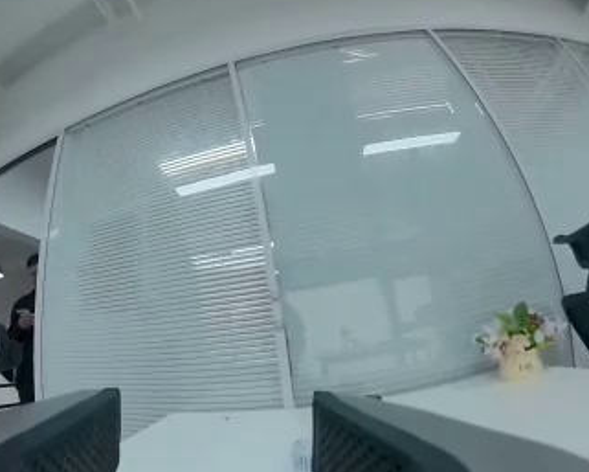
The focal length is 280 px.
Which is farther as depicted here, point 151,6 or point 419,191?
point 151,6

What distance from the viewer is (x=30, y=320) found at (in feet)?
3.840

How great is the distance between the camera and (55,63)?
1544mm

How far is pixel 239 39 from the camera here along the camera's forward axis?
1365mm

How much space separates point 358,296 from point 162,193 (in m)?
0.873

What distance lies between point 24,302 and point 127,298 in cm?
122.7

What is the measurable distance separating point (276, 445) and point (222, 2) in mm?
2282

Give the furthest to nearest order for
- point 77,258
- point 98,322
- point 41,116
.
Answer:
1. point 41,116
2. point 77,258
3. point 98,322

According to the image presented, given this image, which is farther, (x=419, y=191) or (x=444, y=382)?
(x=419, y=191)

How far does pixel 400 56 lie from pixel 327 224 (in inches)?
38.80

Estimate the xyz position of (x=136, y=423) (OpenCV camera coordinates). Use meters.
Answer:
(-0.536, 0.689, 0.759)

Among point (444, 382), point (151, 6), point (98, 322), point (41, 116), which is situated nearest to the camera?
point (444, 382)

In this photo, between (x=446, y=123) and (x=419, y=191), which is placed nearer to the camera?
(x=419, y=191)

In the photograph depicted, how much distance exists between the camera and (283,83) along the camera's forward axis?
124.5 cm

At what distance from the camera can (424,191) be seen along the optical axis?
1.034 metres

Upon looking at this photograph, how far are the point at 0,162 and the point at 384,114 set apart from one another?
2.408 m

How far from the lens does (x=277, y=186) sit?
3.481 ft

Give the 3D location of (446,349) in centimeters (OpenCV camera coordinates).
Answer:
(50.9, 35.1, 85.4)

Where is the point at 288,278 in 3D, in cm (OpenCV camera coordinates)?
(-1.6, 14.2, 94.4)

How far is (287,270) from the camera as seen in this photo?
0.951 meters

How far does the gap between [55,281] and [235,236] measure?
89.5cm

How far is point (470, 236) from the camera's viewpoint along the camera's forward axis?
3.196 feet

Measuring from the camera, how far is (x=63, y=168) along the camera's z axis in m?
1.185
